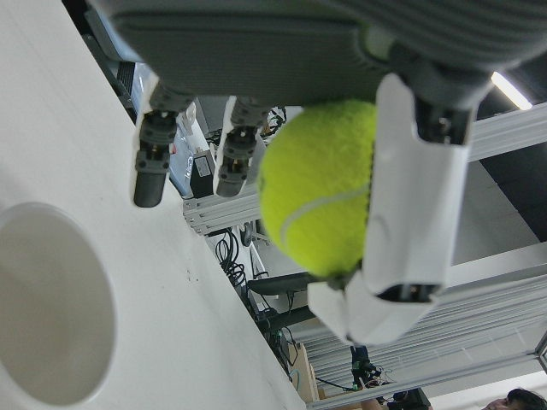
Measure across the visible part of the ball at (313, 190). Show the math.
Physical span ≈ 4.7 cm
Opposite edges: (306, 270), (321, 105)
Span in the image = √((321 − 306)² + (270 − 105)²) = 166 px
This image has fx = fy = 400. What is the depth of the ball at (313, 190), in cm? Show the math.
Distance = focal length × physical span / span in the image = 400 × 4.7 / 166 = 11.3 cm
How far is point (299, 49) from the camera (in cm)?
8.8
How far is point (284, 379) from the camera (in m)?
1.310
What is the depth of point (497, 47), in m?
0.062
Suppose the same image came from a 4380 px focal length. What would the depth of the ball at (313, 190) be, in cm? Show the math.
Distance = focal length × physical span / span in the image = 4380 × 4.7 / 166 = 124.0 cm
